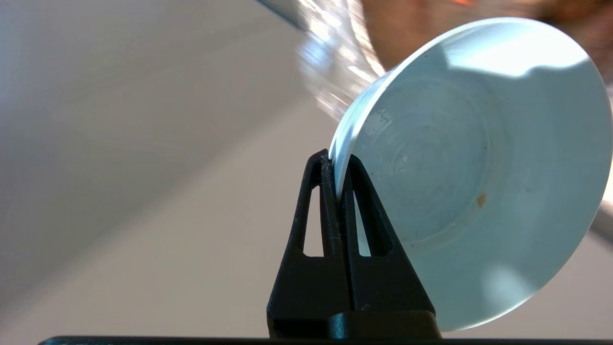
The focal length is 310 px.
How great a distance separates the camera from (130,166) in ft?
1.149

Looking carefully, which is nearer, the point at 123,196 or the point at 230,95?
the point at 123,196

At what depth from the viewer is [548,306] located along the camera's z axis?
13.56 inches

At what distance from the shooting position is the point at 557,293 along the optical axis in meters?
0.356

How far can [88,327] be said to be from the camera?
0.849ft

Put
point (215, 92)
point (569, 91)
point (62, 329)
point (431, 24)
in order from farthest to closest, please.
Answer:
point (215, 92) > point (431, 24) > point (62, 329) > point (569, 91)

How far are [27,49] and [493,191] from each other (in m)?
0.578

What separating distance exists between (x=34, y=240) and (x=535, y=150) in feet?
1.323

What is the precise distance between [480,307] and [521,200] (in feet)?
0.225

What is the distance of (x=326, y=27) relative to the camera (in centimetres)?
28.2

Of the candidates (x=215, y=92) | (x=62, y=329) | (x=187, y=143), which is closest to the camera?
(x=62, y=329)

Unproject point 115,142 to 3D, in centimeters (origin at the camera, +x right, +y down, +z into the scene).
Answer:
(-22.2, -4.1, 36.5)

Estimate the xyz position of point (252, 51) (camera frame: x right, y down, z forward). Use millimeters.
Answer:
(-88, -214, 527)

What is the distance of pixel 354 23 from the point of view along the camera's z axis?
0.271 m

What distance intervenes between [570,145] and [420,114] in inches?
3.16

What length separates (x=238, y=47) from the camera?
0.524 meters

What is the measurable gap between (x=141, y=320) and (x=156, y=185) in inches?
5.48

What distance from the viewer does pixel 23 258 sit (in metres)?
0.276

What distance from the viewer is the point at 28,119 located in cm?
36.0

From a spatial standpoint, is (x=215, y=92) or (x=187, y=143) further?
(x=215, y=92)

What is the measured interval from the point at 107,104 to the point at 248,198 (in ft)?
0.735

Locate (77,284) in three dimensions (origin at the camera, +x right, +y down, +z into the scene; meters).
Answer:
(-0.199, 0.093, 0.272)
